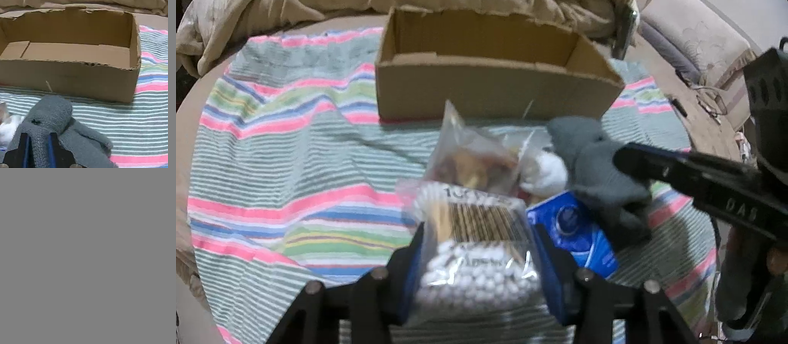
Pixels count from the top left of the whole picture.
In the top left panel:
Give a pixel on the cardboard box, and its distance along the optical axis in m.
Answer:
[56, 74], 0.182 m

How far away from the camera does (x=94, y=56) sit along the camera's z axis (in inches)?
10.27

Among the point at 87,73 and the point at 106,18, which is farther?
the point at 106,18

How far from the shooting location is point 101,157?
0.408ft

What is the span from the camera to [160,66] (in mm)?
235

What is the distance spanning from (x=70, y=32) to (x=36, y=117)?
0.604 ft

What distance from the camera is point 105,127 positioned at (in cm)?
18.9

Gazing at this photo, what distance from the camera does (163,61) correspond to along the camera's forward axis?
0.260 meters

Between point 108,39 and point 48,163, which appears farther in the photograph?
point 108,39

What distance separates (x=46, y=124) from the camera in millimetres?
126

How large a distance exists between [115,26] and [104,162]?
0.200 metres

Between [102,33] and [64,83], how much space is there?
11.9cm

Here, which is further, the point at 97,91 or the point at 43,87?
the point at 43,87

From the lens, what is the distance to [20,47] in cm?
29.1

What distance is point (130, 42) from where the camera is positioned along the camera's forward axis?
0.249 metres

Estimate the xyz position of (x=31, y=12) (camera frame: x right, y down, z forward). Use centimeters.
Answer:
(-8.7, -13.0, 25.4)

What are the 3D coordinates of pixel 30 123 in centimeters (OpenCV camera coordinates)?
(-4.4, 3.3, 12.3)

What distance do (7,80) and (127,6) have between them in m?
0.401
